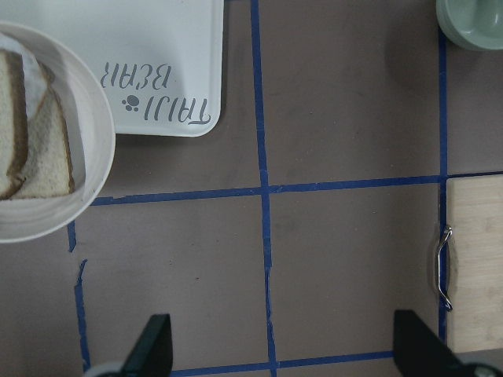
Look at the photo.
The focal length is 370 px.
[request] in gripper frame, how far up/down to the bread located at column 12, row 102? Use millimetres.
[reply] 118 millimetres up
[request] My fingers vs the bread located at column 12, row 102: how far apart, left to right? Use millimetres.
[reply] 237 millimetres to the left
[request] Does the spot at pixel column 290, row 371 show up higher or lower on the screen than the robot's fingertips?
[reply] Lower
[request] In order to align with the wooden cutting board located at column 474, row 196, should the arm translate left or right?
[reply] Right
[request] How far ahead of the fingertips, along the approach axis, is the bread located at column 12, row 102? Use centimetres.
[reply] 19.3 centimetres
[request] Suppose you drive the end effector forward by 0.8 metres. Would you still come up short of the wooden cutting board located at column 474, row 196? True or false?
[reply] False
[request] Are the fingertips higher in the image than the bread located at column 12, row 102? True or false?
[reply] False
